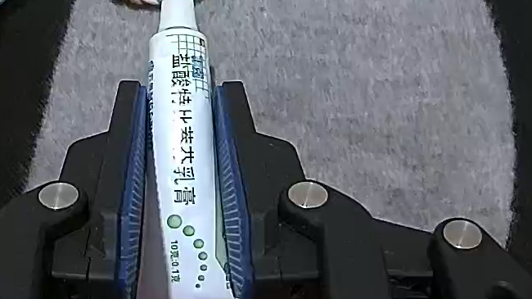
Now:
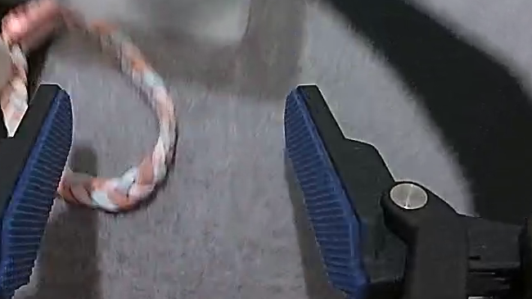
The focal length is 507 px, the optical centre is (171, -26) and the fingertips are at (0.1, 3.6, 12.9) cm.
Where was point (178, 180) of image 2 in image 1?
out of view
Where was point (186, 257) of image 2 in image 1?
[239, 37]
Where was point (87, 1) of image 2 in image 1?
out of view
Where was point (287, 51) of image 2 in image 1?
out of view
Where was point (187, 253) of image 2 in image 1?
[239, 34]
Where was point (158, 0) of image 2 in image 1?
out of view
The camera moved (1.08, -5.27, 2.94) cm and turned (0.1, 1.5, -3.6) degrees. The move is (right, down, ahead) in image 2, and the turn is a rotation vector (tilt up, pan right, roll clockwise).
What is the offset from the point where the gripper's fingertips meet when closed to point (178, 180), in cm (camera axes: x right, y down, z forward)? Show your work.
Match in image 1: out of view, so can't triangulate
Depth: about 12.9 cm
Right of the camera: about 0.2 cm
Down from the camera: about 5.6 cm
Offset = (right, down, depth) - fingertips = (0.2, 5.6, 12.9) - (0.1, 3.6, 12.9) = (0.1, 2.0, 0.0) cm
Would closing now pinch that exact spot? no
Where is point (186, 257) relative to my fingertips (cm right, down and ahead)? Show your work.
Match in image 1: (239, 37)
Lens distortion: too large to triangulate
Depth: about 11.5 cm
Right of the camera: about 0.4 cm
Down from the camera: about 7.2 cm
Offset = (right, down, depth) - fingertips = (0.4, 7.2, 11.5) - (0.1, 3.6, 12.9) = (0.3, 3.6, -1.4) cm
Would closing now pinch that exact spot? no
